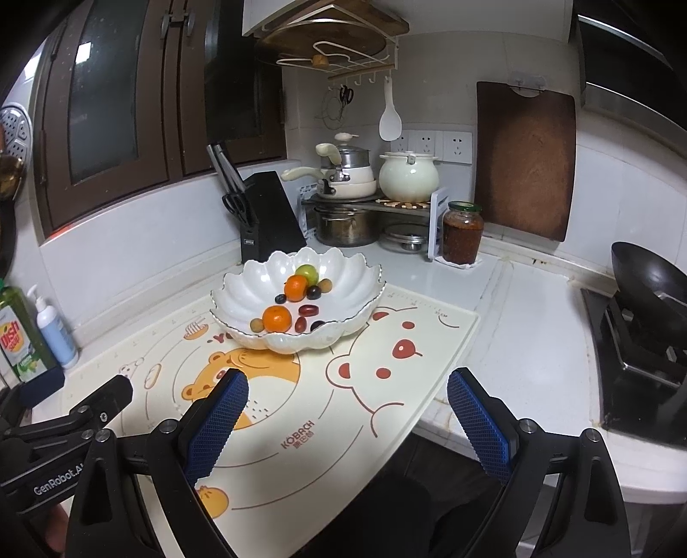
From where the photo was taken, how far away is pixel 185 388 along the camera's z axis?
309 millimetres

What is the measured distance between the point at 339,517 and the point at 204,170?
30.54 inches

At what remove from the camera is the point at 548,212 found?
0.504 metres

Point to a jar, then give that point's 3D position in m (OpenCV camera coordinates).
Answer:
[462, 231], at (0.266, -0.147, 0.562)

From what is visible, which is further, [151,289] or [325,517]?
[151,289]

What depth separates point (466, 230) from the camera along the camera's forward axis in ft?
1.826

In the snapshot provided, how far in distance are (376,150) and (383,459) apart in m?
0.821

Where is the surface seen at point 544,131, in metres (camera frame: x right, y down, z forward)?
(0.478, -0.399, 0.414)

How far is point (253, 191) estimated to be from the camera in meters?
0.543

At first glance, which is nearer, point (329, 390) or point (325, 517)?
point (325, 517)

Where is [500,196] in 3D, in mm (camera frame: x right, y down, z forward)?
(397, -258, 573)

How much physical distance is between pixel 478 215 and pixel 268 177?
50.6 centimetres

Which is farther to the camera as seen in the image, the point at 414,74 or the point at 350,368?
the point at 414,74

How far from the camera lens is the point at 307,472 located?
0.717 ft

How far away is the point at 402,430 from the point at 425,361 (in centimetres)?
11.7

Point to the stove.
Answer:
(614, 372)

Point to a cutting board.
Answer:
[526,159]

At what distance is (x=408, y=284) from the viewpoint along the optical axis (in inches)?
21.33

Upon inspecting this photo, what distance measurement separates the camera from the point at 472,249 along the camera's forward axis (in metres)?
0.583

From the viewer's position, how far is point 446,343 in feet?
1.231

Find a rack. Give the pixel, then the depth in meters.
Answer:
[357, 201], 0.674 meters
